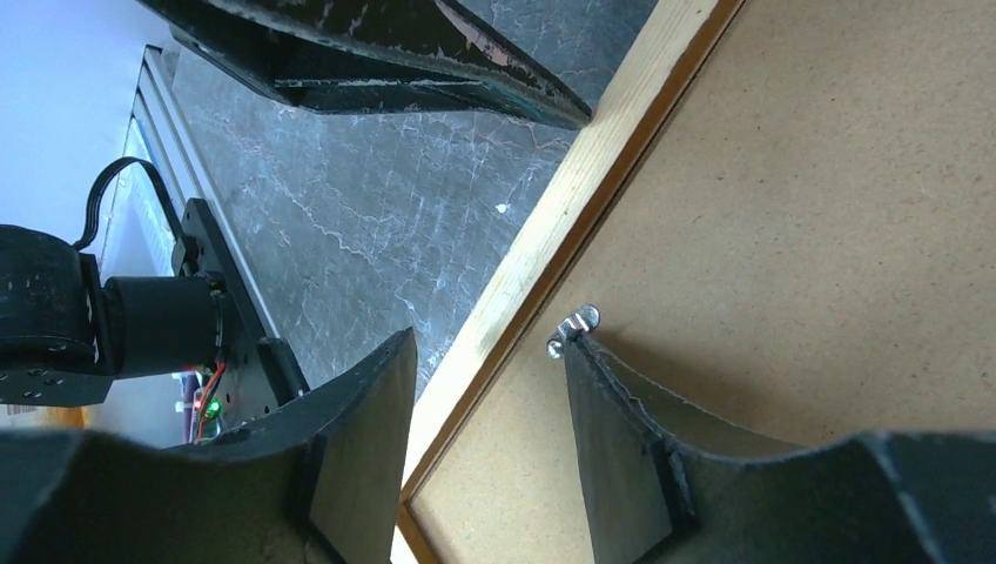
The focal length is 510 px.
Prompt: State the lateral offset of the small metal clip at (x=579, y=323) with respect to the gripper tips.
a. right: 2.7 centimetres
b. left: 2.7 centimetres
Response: a

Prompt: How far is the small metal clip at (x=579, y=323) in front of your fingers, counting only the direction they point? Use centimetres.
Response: 0.6 centimetres.

